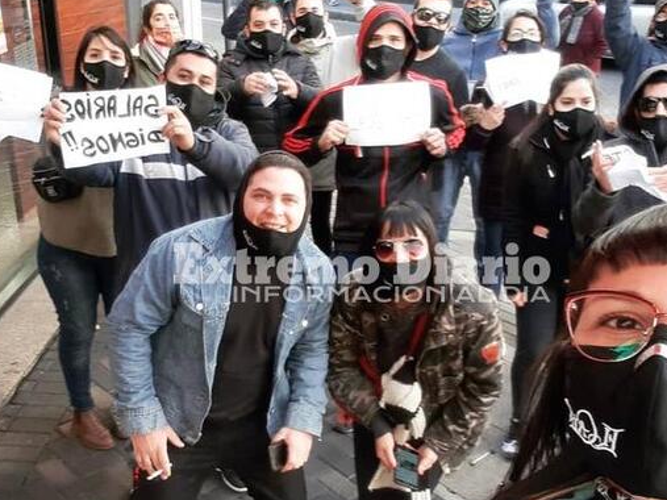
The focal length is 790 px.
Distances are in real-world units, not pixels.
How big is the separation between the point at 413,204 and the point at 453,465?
1.03m

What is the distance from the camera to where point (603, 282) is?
50.5 inches

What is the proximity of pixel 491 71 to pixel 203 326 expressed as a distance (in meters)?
2.58

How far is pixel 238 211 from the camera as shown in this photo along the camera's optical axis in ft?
8.74

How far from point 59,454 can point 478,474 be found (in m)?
2.04

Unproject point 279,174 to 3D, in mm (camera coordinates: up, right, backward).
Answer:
(249, -177, -2622)

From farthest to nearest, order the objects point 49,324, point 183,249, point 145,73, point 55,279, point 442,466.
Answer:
point 49,324, point 145,73, point 55,279, point 442,466, point 183,249

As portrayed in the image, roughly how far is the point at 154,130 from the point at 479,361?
1616mm

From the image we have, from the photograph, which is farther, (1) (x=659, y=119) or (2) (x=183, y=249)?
(1) (x=659, y=119)

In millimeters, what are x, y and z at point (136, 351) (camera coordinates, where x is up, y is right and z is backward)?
(-335, -646, -2604)

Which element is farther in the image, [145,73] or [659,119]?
[145,73]

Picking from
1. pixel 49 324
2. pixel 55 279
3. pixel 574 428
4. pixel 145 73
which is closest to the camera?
pixel 574 428

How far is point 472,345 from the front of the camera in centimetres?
287

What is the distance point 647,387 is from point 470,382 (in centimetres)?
179

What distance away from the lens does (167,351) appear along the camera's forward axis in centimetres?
267

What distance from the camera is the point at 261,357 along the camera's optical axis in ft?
8.95

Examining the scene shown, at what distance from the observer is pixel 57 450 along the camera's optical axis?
389 centimetres

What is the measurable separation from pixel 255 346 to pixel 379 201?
151 cm

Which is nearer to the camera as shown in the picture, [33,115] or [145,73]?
[33,115]

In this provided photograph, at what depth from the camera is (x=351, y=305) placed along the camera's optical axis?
2921mm

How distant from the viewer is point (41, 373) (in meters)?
4.58

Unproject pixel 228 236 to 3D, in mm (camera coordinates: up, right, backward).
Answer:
(46, -353, -2674)

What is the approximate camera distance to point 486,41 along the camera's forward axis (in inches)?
227
